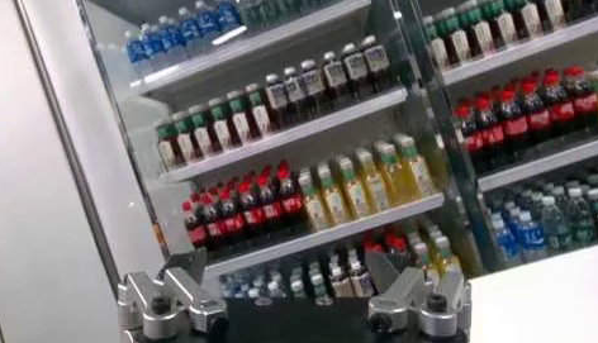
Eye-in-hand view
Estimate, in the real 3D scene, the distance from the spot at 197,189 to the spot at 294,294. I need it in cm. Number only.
61.3

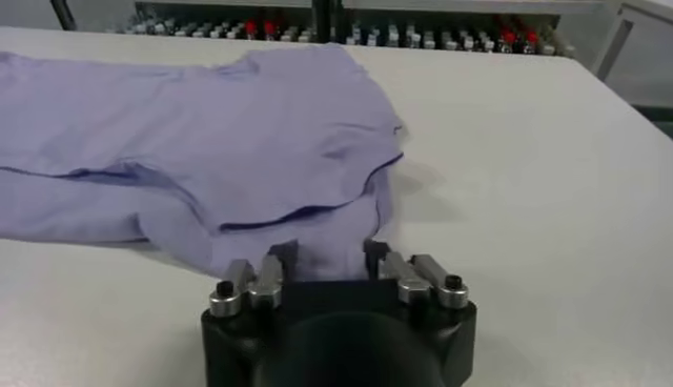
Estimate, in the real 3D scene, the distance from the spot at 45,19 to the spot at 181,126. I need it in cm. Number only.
245.7

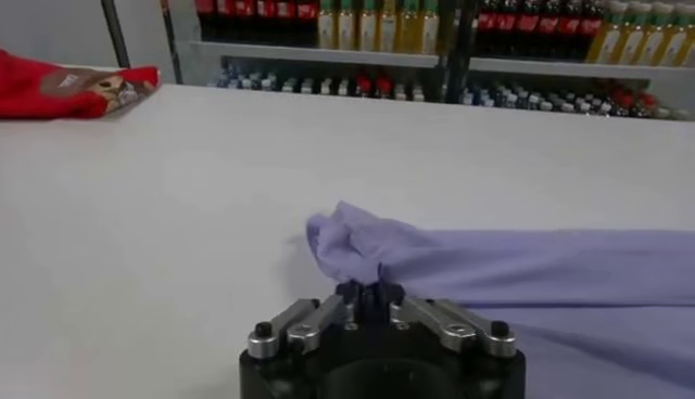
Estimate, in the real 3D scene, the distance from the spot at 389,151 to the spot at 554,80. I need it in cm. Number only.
142.9

